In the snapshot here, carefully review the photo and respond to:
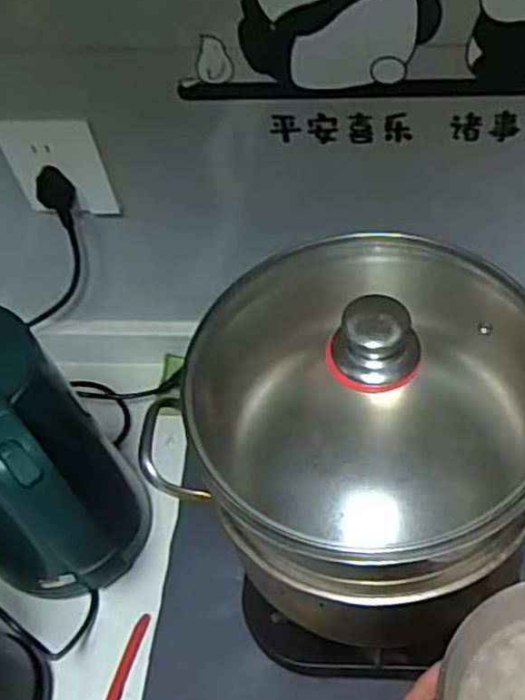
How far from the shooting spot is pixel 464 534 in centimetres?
40.4

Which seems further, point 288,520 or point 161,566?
point 161,566

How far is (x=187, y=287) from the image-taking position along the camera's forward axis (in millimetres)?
899

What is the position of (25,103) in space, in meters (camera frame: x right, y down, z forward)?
(-0.191, -0.196, 0.700)

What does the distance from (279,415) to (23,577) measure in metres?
0.320

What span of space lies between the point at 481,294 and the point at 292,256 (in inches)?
5.52

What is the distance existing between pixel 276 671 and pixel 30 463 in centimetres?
27.5

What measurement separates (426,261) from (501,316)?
69 mm

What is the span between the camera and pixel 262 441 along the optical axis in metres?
0.557

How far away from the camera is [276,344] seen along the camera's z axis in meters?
0.546

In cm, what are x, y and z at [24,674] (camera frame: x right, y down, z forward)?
(-20.0, 27.3, 60.3)

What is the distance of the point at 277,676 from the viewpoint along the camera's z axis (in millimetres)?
603

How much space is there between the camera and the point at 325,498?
22.25 inches

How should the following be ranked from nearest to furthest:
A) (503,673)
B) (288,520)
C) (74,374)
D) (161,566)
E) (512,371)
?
(503,673)
(512,371)
(288,520)
(161,566)
(74,374)

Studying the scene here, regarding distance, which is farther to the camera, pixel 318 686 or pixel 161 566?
pixel 161 566

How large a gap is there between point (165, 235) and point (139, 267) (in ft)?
0.164

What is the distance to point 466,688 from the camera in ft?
1.433

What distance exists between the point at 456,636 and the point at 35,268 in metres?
0.695

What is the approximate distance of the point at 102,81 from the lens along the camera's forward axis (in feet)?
2.502

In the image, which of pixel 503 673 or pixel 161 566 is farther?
pixel 161 566

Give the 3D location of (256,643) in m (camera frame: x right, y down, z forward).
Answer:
(-0.007, 0.261, 0.615)

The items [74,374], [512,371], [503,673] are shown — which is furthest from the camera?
[74,374]

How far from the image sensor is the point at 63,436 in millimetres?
622
